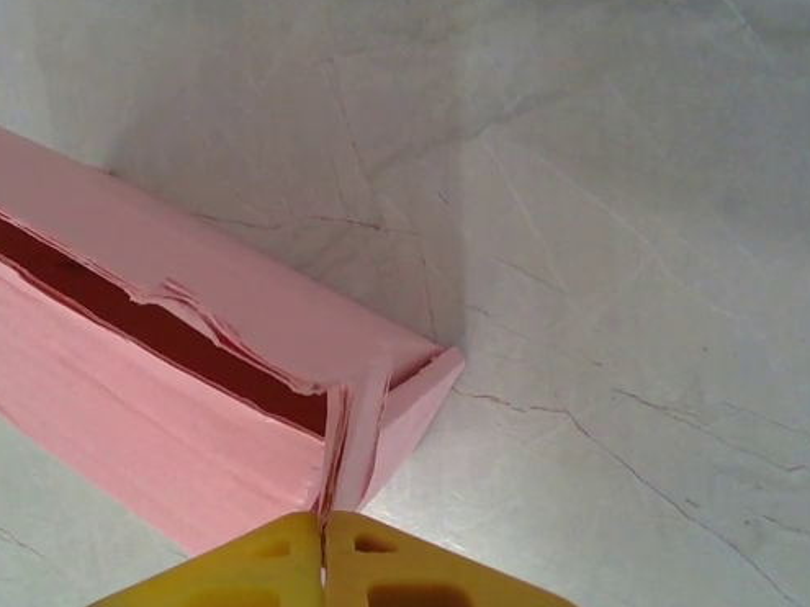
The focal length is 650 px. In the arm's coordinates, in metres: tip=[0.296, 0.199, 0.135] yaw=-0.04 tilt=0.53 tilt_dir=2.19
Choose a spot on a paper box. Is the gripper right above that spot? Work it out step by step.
Paper box: at (228, 395)
Going straight down, the gripper lands at: (444, 403)
Error right in the picture ≈ -0.024 m
Error up in the picture ≈ 0.019 m
Picture right, in the arm's axes = (cos(yaw), sin(yaw)) = (cos(-0.04), sin(-0.04)) = (0.999, -0.040)
Picture up, in the arm's axes = (-sin(yaw), cos(yaw)) = (0.040, 0.999)
Move = error right × picture right + error up × picture up = -0.024 × (0.999, -0.040) + 0.019 × (0.040, 0.999) = (-0.023, 0.020) m
New position = tip + move = (0.296, 0.199) + (-0.023, 0.020) = (0.273, 0.219) m
Distance to move = √((-0.023)² + 0.020²) = 0.030 m
Lined up (within 0.02 m)? 0.030 ≥ 0.02, so no
